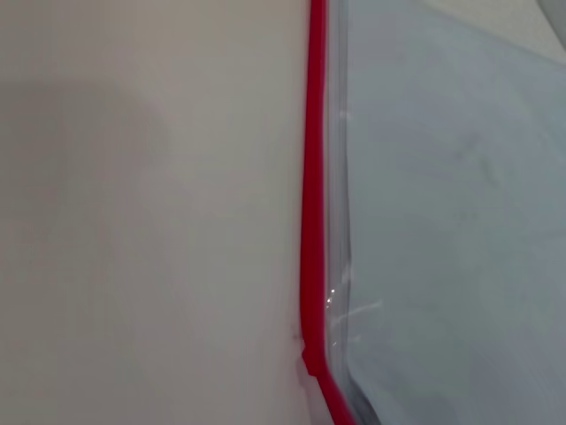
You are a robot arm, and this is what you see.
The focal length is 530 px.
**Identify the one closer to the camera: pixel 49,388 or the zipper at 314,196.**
pixel 49,388

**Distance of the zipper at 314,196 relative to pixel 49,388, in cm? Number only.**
13.2

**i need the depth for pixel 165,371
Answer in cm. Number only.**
19.0

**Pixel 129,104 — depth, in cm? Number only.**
23.0

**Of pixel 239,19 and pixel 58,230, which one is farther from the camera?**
pixel 239,19

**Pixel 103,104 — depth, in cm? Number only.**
22.6

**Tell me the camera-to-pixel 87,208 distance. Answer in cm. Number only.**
20.4

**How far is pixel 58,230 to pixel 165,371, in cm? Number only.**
6.4

